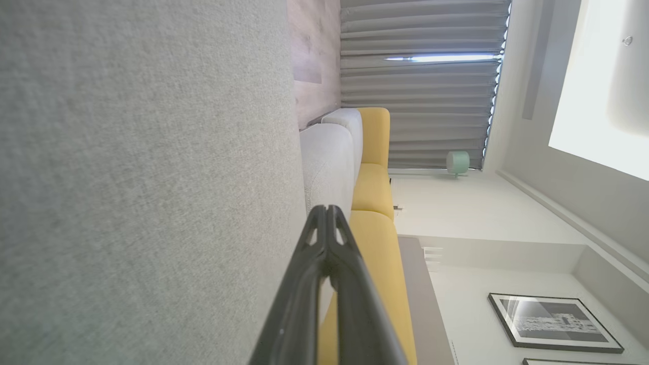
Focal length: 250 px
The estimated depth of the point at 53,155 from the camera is 8.2 centimeters.
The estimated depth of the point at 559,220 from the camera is 212.6 centimeters.
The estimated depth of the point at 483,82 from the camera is 308.3 centimeters.
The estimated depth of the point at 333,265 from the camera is 7.5 centimeters.
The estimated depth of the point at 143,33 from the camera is 11.2 centimeters.
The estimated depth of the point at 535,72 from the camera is 276.0 centimeters.
